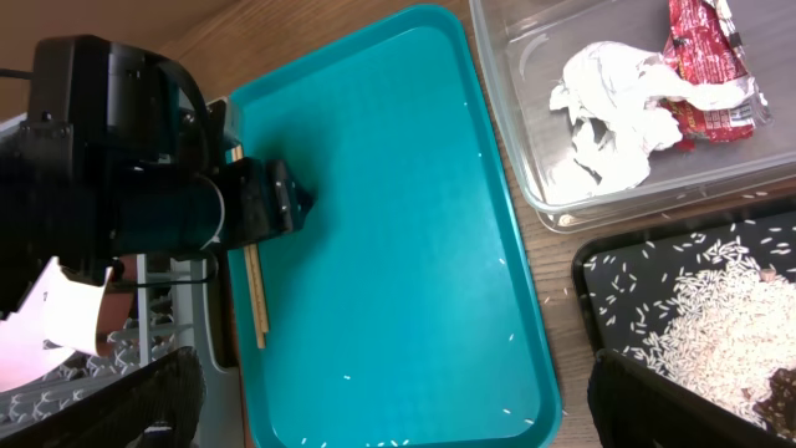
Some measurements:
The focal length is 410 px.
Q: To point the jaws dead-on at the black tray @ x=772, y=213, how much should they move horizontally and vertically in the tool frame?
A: Right: 10.3 inches; down: 1.5 inches.
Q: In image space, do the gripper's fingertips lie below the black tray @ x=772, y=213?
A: Yes.
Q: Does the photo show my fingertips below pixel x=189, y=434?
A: No.
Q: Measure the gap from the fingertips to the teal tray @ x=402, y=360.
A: About 11.4 inches.
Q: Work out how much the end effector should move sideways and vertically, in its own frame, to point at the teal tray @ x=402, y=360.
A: Right: 0.2 inches; down: 7.8 inches.
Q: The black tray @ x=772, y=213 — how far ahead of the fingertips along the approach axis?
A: About 7.3 inches.
